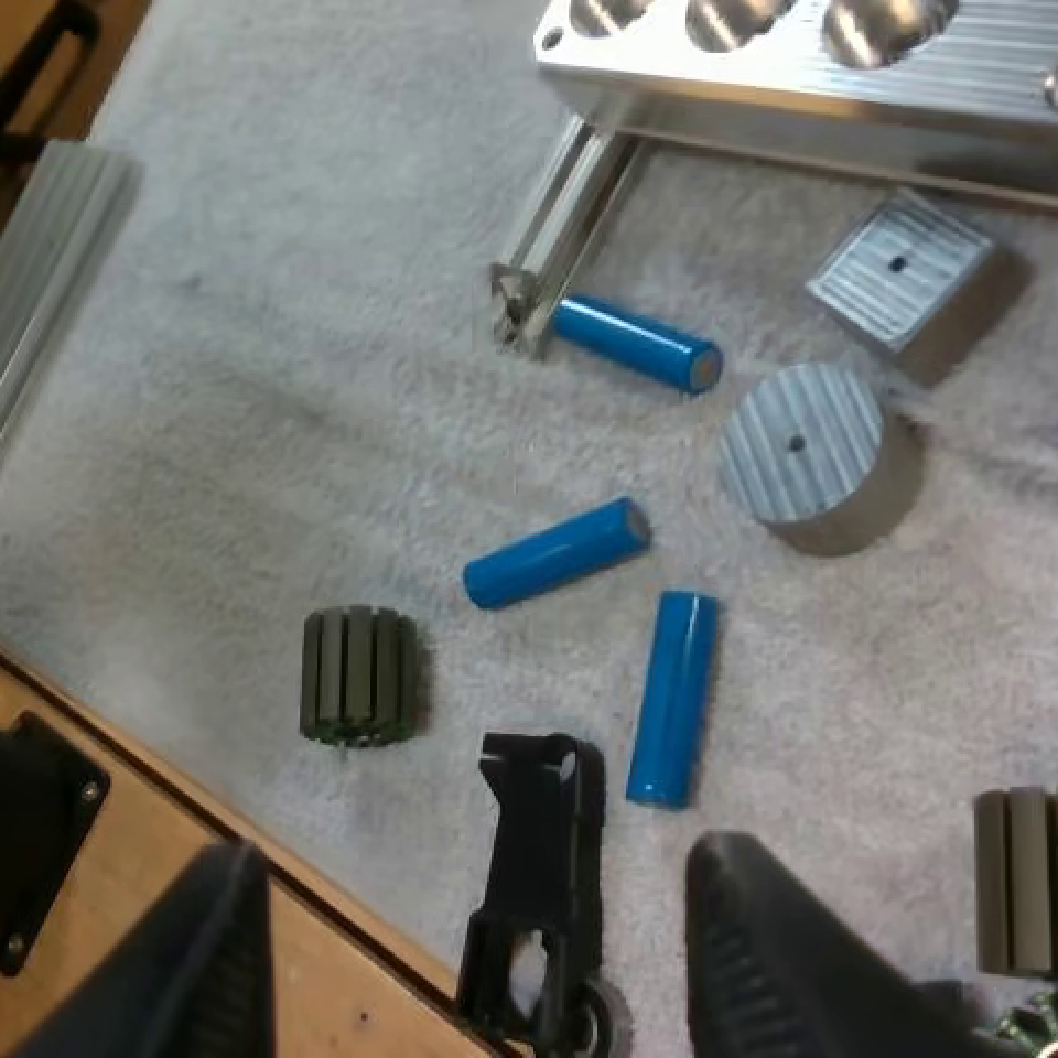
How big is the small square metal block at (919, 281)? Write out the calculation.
Real size ≈ 4.6 cm
Opposite edges: (863, 228), (979, 338)
Size in pixels = √((979 - 863)² + (338 - 228)²) = 160 px
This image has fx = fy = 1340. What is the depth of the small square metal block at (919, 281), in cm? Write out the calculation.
Depth = focal length × real size / size in pixels = 1340 × 4.6 / 160 = 38.5 cm
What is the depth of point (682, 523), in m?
0.432
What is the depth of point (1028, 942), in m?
0.296
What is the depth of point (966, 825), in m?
0.348
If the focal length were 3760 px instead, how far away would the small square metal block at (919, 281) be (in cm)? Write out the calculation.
Depth = focal length × real size / size in pixels = 3760 × 4.6 / 160 = 108.1 cm
